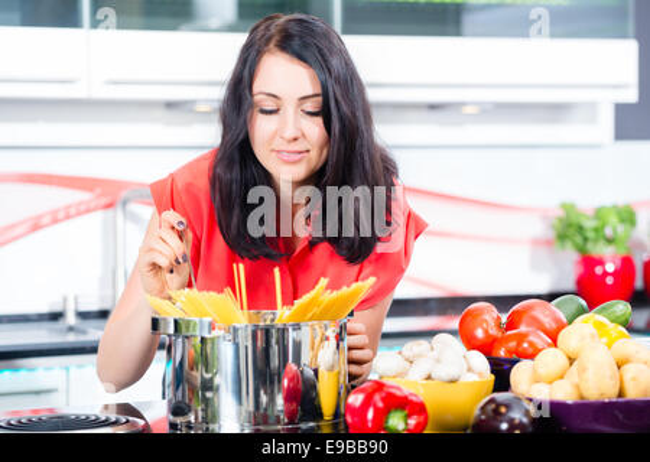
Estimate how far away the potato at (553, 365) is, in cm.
167.5
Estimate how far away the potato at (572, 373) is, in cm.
165.7
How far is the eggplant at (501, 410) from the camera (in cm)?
152.4
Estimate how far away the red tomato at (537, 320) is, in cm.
191.8
